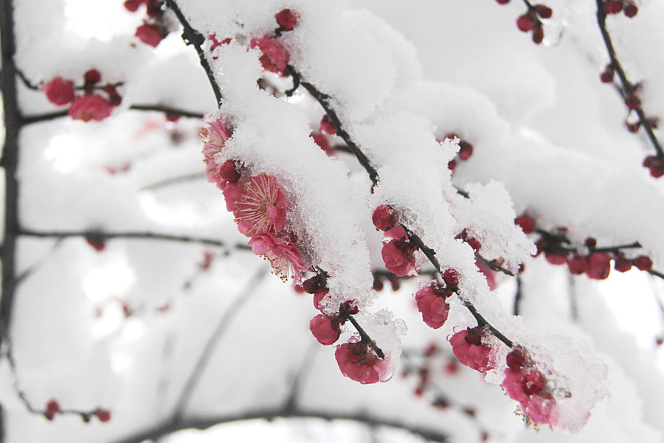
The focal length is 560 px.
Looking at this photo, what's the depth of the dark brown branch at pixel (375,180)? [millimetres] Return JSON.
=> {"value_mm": 182}
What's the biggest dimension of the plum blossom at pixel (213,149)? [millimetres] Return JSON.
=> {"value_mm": 23}
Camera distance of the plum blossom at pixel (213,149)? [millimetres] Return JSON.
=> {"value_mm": 196}
